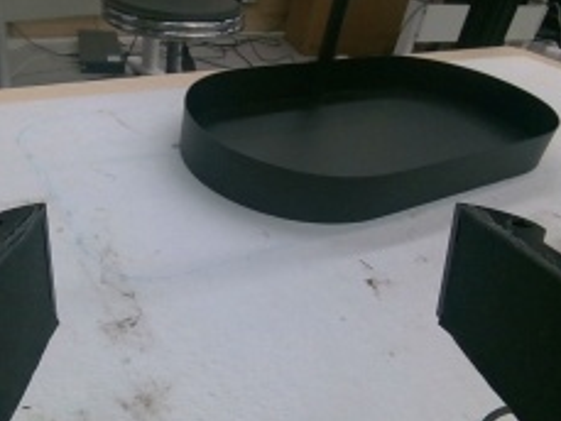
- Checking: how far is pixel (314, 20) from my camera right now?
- Depth: 2.635 meters.
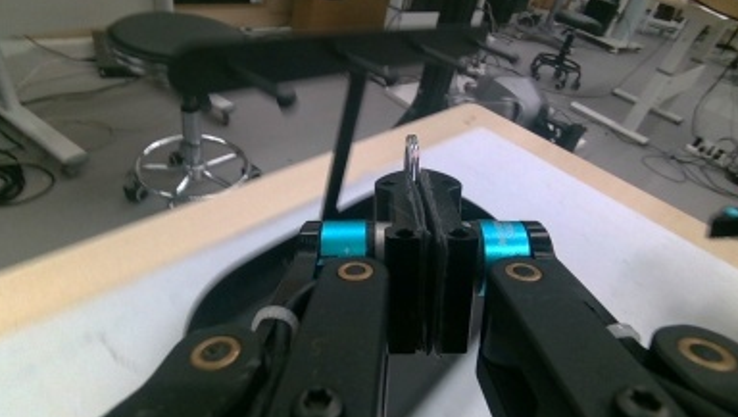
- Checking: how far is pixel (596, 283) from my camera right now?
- Depth: 0.403 meters.
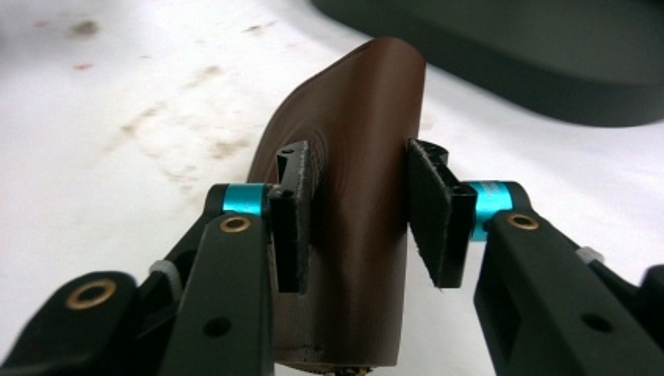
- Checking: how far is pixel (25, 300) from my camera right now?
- Depth: 0.165 meters.
